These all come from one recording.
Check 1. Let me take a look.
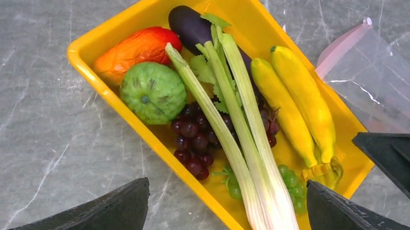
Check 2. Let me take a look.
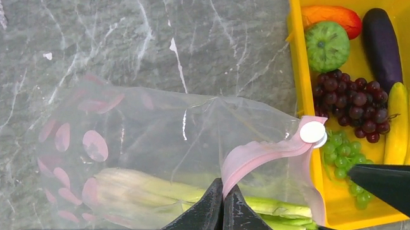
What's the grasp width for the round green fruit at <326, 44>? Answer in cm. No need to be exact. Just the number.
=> 6
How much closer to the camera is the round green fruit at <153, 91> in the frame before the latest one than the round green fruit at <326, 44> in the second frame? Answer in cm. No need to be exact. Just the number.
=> 9
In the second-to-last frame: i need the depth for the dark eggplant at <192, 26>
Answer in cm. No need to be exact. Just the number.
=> 35
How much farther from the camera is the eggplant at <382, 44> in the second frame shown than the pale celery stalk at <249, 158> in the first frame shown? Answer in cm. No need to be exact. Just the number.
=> 13
